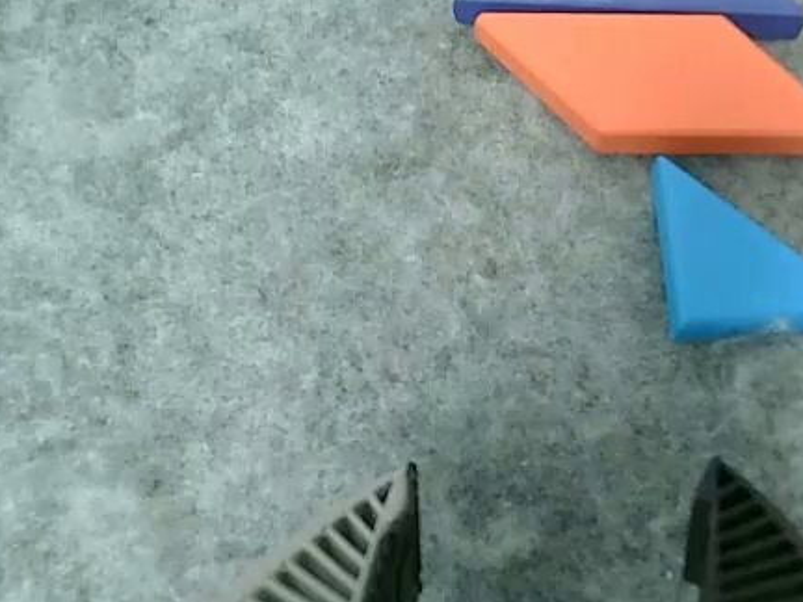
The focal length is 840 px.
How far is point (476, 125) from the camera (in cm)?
16.4
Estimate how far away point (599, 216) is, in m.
0.159
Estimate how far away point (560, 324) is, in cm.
15.5
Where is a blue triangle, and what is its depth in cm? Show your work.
Location: (735, 279)
Opposite edges: (691, 341), (769, 232)
Span in the image = √((769 − 691)² + (341 − 232)²) = 134 px
Physical span ≈ 2.4 cm
Depth = focal length × physical span ÷ span in the image = 840 × 2.4 ÷ 134 = 15.0 cm
